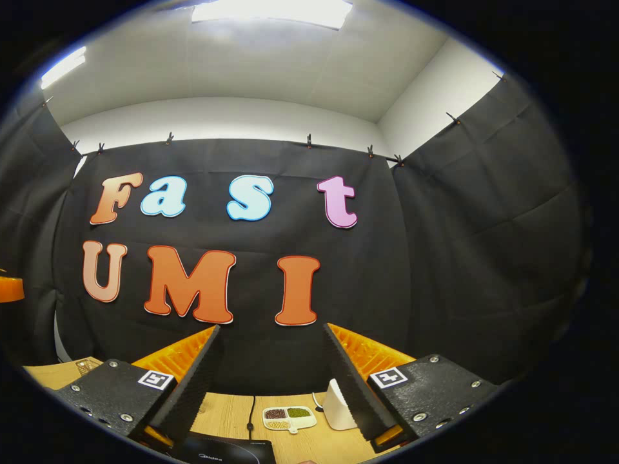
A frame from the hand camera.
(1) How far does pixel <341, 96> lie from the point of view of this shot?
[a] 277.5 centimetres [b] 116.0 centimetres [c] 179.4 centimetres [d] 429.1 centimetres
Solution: c
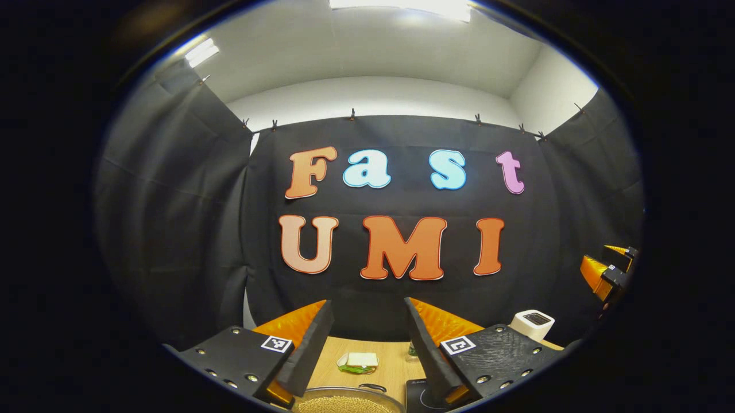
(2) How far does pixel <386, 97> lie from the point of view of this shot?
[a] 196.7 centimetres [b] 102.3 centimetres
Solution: b
